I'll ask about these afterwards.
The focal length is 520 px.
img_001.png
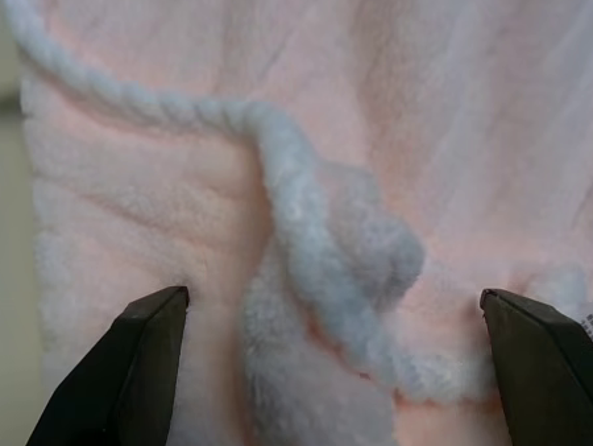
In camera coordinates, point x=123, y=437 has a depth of 7.2 centimetres.
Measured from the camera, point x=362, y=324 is 10.1 centimetres away.
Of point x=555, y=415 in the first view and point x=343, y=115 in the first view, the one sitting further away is point x=343, y=115 in the first view.
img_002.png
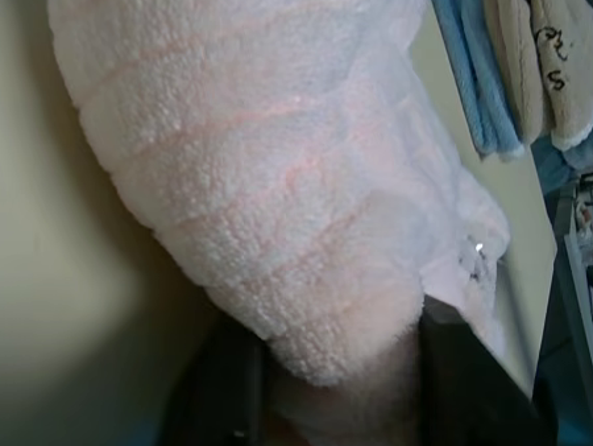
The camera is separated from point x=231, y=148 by 8.5 centimetres.
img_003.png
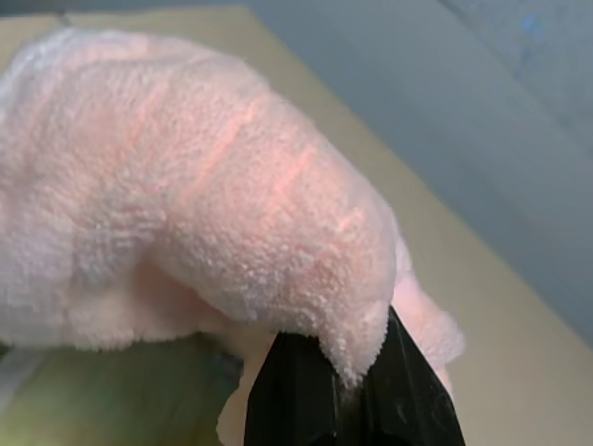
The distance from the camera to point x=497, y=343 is 62.6 centimetres.
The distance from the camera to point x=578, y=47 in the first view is 14.2 centimetres.
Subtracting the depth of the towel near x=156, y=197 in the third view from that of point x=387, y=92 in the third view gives 89.5 centimetres.
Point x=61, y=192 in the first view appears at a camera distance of 12.6 centimetres.
